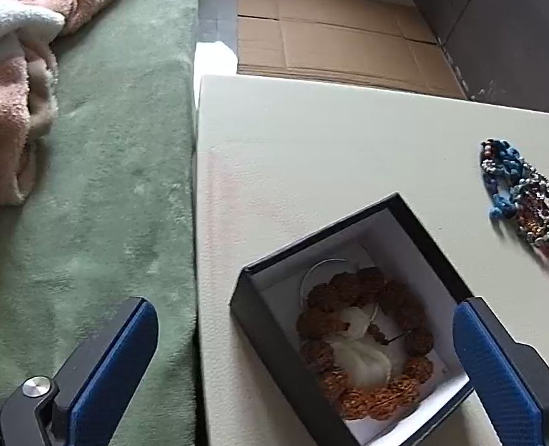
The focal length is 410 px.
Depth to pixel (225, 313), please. Pixel (225, 313) appears at a camera distance of 23.3 cm.
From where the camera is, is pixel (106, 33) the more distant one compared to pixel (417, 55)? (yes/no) no
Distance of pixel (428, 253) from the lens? The distance from the camera to pixel (428, 253) is 22.1 cm.
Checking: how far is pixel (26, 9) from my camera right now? The estimated depth of pixel (26, 9) from the camera is 23.5 cm.
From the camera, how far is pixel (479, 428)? The image puts pixel (479, 428) at a depth of 21.9 cm.
